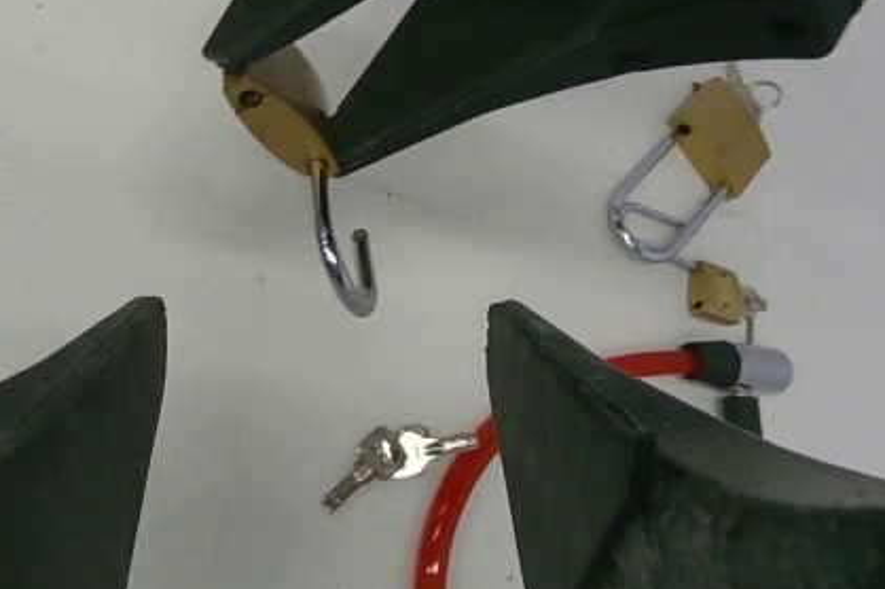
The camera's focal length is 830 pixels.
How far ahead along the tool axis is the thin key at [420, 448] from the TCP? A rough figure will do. Looks like 3in.
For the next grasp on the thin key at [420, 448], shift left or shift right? Going by the photo, right.
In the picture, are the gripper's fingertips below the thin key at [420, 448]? No.
